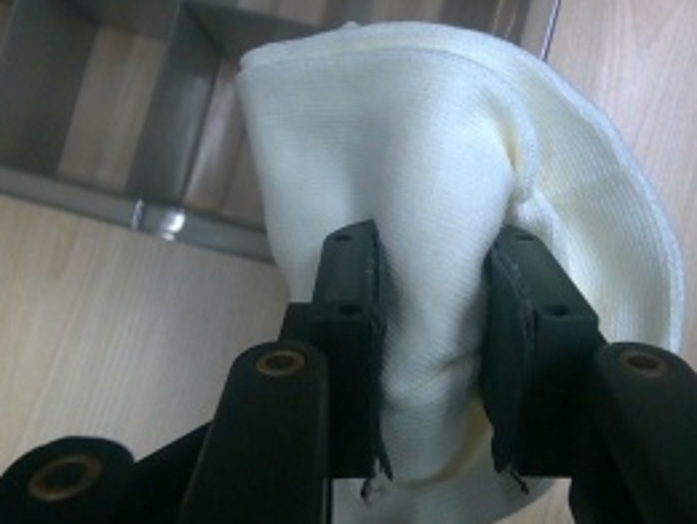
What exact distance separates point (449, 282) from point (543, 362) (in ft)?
0.074

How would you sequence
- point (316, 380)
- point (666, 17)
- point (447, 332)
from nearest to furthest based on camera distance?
point (316, 380)
point (447, 332)
point (666, 17)

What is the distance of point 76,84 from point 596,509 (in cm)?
26.7

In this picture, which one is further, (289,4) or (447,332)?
(289,4)

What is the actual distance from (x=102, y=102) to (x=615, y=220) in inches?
9.19

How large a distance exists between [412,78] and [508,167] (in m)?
0.022

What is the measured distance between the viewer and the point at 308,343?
0.264 feet

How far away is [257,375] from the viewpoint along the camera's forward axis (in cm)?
7.1

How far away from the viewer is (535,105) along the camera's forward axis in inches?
3.85

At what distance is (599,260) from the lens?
108 millimetres

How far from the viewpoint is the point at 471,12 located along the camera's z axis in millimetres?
247

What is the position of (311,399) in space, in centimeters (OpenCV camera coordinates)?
(-0.4, 1.6, 6.7)

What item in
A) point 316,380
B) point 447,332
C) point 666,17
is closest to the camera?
point 316,380

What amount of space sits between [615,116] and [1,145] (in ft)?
0.815

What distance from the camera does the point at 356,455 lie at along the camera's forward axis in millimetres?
83

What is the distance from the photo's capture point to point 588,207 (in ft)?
0.343

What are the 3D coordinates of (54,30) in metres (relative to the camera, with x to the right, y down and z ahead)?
(-0.119, -0.094, 0.239)

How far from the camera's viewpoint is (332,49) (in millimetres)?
100

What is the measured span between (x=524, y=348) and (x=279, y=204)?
0.060 meters

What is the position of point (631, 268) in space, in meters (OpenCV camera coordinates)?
(0.053, 0.001, 0.105)

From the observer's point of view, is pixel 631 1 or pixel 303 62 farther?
pixel 631 1

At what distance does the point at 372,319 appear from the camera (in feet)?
0.264

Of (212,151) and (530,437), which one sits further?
(212,151)
